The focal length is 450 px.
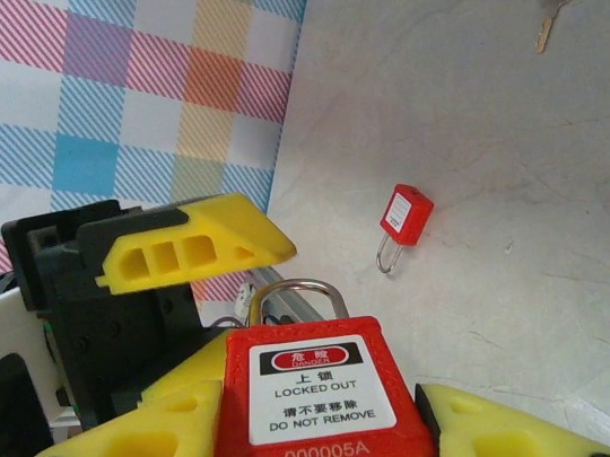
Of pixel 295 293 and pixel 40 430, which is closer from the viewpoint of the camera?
pixel 40 430

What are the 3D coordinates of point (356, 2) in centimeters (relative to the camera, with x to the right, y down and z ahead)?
(6.6, -28.7, 56.9)

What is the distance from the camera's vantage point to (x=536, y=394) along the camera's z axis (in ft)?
0.92

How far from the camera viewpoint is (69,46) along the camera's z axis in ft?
2.17

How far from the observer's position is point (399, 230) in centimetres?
40.2

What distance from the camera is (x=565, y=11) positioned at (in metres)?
0.30

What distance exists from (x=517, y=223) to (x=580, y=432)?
13.8 cm

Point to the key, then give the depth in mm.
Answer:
[552,6], 304 mm

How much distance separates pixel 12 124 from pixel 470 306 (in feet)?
2.20

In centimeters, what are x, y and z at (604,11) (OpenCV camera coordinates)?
(18.6, -13.4, 27.1)

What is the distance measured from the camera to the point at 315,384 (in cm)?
8.8

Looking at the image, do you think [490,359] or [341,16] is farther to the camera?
[341,16]

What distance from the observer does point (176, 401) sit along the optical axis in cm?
8.1

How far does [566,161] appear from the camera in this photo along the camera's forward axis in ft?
0.93

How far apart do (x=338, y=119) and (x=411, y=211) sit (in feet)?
0.77

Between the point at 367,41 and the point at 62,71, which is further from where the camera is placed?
the point at 62,71

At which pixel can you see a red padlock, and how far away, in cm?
(322, 421), 7.9 cm

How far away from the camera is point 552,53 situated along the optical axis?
0.30 m

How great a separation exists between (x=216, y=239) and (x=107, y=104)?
0.64 meters
